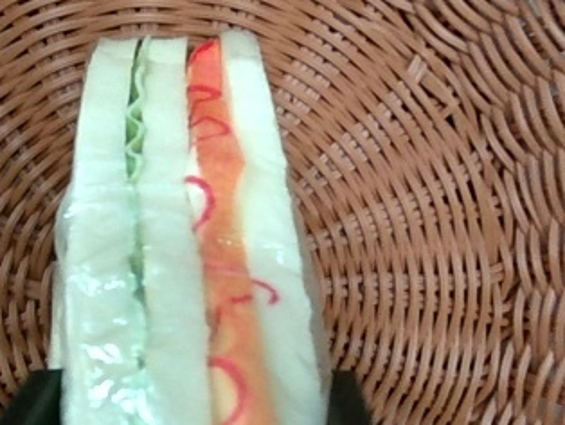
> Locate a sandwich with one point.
(188, 330)
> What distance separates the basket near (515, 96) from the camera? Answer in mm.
About 209 mm.
